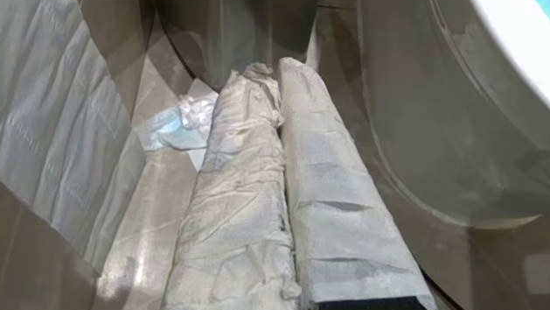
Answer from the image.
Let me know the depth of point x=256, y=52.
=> Roughly 0.751 metres
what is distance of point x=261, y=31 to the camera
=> Roughly 0.709 metres
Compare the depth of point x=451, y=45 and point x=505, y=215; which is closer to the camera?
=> Point x=451, y=45
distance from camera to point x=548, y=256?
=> Roughly 0.761 metres
